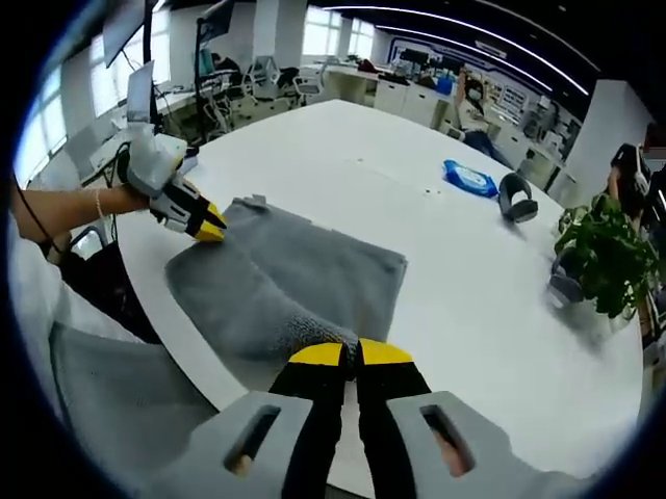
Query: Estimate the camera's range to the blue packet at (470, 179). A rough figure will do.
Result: approximately 559 millimetres
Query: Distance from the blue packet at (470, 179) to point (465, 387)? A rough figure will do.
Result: approximately 554 millimetres
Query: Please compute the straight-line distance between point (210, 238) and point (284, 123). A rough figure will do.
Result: approximately 621 millimetres
